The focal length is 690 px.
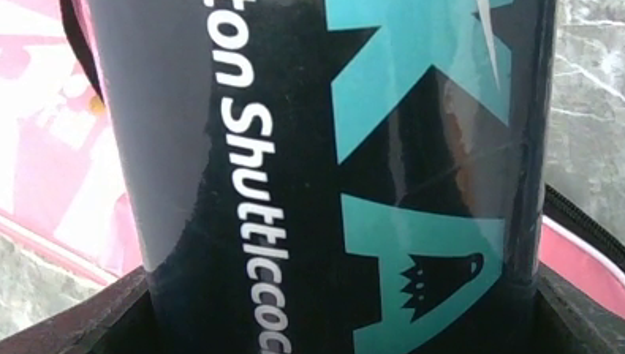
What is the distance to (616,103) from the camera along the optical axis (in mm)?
275

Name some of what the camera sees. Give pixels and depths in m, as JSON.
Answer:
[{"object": "long black tube", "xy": [352, 90], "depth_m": 0.078}]

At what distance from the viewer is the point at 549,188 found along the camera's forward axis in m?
0.268

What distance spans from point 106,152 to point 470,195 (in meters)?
0.290

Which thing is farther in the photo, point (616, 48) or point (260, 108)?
point (616, 48)

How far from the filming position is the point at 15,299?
369 mm

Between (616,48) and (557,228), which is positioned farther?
(616,48)

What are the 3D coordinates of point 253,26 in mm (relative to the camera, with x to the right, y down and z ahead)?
(-6, -16, 76)

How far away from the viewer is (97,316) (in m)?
0.108

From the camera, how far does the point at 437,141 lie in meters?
0.082

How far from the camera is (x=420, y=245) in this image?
87 millimetres

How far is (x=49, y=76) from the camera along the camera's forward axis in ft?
1.230

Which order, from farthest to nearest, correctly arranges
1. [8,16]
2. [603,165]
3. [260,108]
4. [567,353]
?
[8,16] > [603,165] > [567,353] > [260,108]

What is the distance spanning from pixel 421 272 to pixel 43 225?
0.304 m

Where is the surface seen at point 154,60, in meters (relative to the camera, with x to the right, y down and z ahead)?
(-0.018, -0.014, 0.083)

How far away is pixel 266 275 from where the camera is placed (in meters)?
0.090
